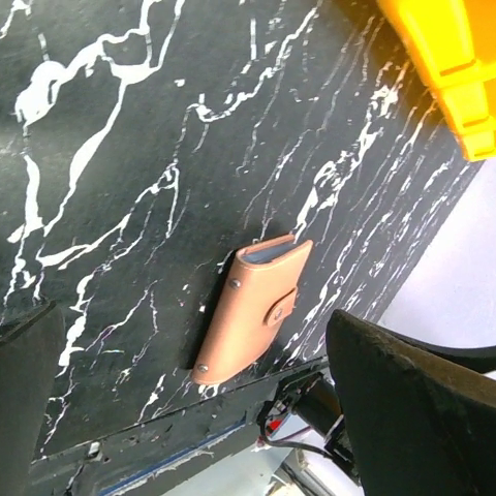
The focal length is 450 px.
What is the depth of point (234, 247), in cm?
27.0
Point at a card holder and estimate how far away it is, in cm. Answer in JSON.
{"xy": [258, 293], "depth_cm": 28.5}
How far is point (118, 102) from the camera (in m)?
0.156
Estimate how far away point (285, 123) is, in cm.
23.8
